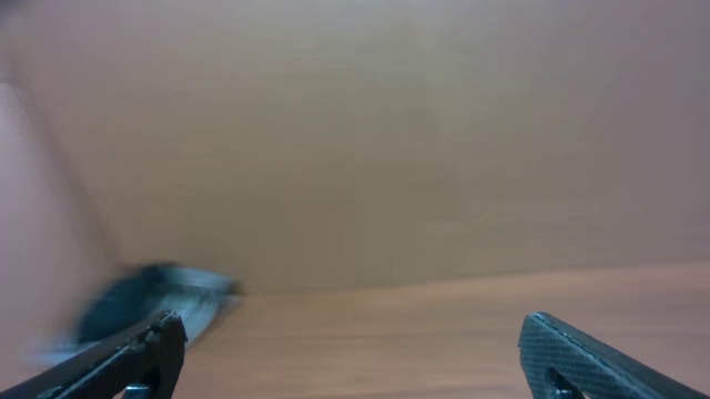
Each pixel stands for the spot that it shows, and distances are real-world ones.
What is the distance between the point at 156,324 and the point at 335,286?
0.667 metres

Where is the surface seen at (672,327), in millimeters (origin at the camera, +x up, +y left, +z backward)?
(-144, -358, -398)

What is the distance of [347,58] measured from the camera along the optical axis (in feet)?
1.943

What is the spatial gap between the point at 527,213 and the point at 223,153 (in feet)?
1.879

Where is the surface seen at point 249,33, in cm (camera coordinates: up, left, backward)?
(29.1, 18.2, -63.3)

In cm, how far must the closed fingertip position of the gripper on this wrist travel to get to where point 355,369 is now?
42.0

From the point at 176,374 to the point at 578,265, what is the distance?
0.627 m

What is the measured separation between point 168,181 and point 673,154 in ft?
2.968

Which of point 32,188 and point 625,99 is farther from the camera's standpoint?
point 32,188

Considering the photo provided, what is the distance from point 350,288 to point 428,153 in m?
0.307

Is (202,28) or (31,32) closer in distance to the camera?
(202,28)

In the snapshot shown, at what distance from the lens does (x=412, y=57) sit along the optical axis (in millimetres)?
561

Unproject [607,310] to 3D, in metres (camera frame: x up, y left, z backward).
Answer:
(-0.143, -0.324, -0.452)

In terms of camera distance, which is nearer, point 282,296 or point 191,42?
point 191,42

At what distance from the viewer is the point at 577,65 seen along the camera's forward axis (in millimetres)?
495

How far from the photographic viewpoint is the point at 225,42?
65.2 centimetres

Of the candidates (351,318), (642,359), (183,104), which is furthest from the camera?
(183,104)

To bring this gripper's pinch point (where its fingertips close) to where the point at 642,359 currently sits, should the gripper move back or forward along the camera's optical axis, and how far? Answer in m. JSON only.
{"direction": "forward", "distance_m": 0.272}

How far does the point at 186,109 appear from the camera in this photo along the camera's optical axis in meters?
0.722

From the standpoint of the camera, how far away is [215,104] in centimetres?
69.9

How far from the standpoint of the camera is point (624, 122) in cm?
49.5

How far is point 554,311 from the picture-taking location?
0.476m

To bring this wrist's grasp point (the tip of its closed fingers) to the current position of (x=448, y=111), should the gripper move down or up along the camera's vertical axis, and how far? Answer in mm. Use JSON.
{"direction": "up", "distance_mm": 172}

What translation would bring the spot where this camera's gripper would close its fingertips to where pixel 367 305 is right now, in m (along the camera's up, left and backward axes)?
(-0.152, -0.028, -0.533)

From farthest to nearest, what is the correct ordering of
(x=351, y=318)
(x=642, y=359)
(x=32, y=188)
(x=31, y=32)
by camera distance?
(x=32, y=188) > (x=31, y=32) > (x=351, y=318) > (x=642, y=359)

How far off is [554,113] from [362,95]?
0.293 m

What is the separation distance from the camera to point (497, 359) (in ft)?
1.377
